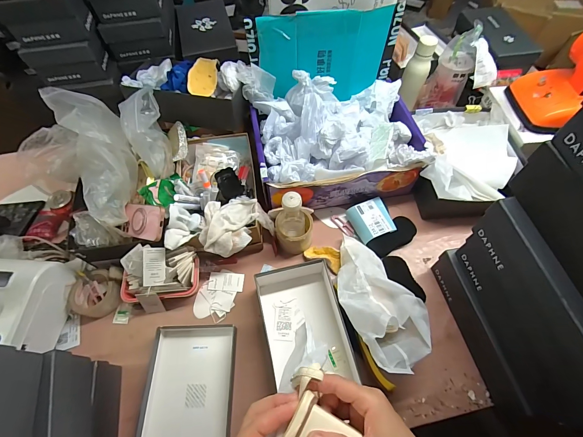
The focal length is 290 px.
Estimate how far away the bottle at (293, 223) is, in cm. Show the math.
Opposite edges: (296, 191), (290, 254)
Actual span across the line of sight: about 14.3 cm
Span in pixels = sqrt((296 - 290)^2 + (254 - 191)^2) = 63 px
Distance = focal length * actual span / span in pixels = 290 * 14.3 / 63 = 65.8 cm
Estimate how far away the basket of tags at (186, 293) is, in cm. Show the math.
Opposite edges: (119, 291), (199, 275)
Actual span across the line of sight: about 17.9 cm
Span in pixels = sqrt((199 - 119)^2 + (291 - 275)^2) = 82 px
Distance = focal length * actual span / span in pixels = 290 * 17.9 / 82 = 63.3 cm
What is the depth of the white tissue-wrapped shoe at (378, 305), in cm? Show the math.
Opposite edges: (344, 235), (422, 359)
Actual span across the line of sight: about 29.6 cm
Span in pixels = sqrt((422 - 344)^2 + (359 - 235)^2) = 146 px
Distance = focal length * actual span / span in pixels = 290 * 29.6 / 146 = 58.8 cm
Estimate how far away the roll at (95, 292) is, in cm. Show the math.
Opposite edges: (67, 298), (120, 298)
Actual span across the line of sight: about 12.1 cm
Span in pixels = 120 - 67 = 53 px
Distance = focal length * actual span / span in pixels = 290 * 12.1 / 53 = 66.2 cm
